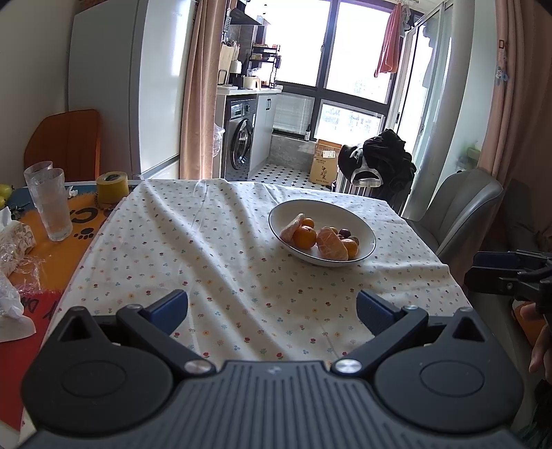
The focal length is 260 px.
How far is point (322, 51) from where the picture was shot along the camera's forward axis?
2.32m

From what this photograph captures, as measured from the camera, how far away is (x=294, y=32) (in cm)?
230.1

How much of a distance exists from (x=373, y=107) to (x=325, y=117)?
59.0cm

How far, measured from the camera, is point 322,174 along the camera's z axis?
263.6 cm

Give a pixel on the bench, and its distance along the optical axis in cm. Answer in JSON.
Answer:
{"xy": [214, 262], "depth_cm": 38.7}

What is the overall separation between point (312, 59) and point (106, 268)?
2.97m

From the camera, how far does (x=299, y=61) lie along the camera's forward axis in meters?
2.48

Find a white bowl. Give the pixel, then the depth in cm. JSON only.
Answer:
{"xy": [348, 214], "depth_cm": 53.1}

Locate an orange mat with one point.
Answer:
(51, 249)

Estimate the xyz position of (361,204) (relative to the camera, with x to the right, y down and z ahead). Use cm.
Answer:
(24.3, -7.0, 67.4)

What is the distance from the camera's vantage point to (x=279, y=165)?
3030 millimetres

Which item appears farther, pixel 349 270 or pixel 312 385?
pixel 349 270

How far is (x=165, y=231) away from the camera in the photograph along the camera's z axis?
44.1 cm

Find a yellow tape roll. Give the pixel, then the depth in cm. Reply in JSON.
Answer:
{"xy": [111, 188], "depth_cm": 48.7}

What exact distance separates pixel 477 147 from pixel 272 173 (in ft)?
6.78

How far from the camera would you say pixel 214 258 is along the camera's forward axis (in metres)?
0.40

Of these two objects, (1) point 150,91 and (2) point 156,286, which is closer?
(2) point 156,286

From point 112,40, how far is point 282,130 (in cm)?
239.3

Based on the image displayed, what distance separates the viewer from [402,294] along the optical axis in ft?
1.29

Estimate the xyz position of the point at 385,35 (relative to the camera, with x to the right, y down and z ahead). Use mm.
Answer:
(1001, -1726, 1614)

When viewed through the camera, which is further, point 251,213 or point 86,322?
point 251,213
